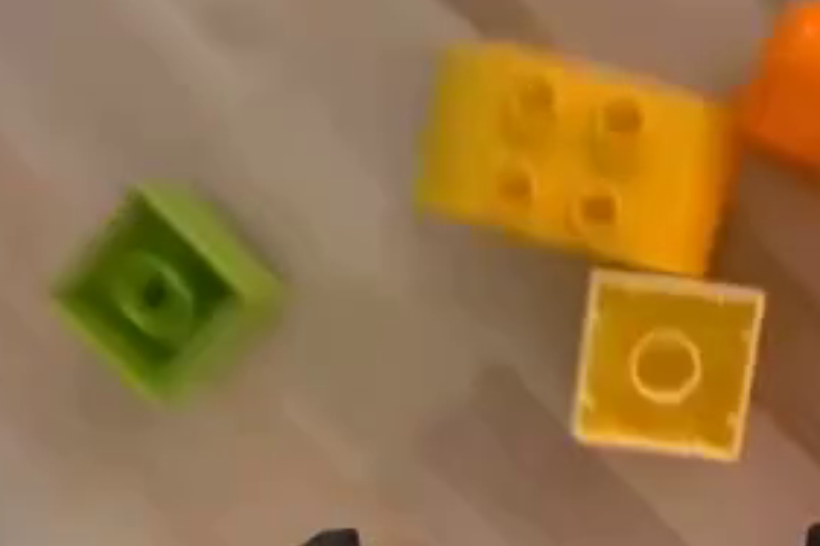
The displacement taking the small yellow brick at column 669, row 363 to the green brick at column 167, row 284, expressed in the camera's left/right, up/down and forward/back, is 10 centimetres to the left, 2 centimetres up and 1 centimetre forward.
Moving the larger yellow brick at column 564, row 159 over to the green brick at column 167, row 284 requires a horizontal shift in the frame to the left.
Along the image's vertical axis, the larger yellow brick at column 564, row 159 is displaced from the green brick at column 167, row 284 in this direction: up.
